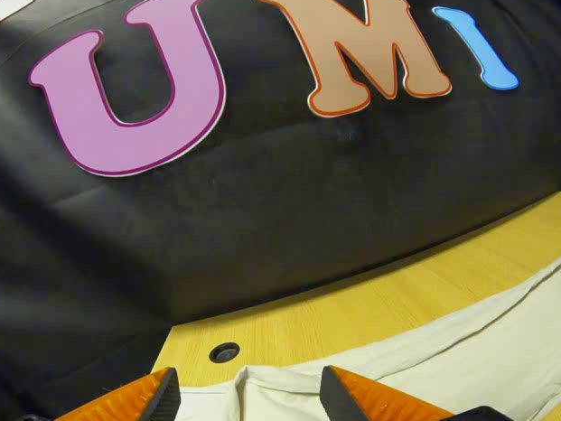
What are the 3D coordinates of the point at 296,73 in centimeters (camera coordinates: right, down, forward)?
(2.6, -20.6, 34.3)

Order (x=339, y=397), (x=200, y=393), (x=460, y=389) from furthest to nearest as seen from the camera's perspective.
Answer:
(x=200, y=393)
(x=460, y=389)
(x=339, y=397)

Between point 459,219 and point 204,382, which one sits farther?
point 459,219

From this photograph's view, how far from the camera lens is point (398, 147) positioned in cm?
39.8

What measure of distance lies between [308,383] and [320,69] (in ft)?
1.44

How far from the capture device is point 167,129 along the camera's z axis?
1.103 ft

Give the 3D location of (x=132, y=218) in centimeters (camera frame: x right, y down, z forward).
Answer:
(-20.6, 0.7, 36.6)

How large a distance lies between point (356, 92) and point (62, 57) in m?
0.42

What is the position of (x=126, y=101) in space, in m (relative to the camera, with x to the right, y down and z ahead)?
(-0.193, -0.170, 0.317)

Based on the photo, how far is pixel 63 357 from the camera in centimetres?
36.0

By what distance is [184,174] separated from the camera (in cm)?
35.9

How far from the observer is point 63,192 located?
0.33 meters

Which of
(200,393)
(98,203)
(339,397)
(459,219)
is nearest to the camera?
(339,397)

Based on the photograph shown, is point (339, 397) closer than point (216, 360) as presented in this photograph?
Yes

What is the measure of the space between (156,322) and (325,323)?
293 millimetres

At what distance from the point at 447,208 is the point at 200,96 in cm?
43.7

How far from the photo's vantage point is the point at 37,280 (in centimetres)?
34.0

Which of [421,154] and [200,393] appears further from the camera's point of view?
[421,154]

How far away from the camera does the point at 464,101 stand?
15.81 inches

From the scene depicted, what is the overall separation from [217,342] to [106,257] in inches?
9.29

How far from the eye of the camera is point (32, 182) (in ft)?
1.02

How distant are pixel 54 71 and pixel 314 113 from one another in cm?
38.1

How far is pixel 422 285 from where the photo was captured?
1.315 feet
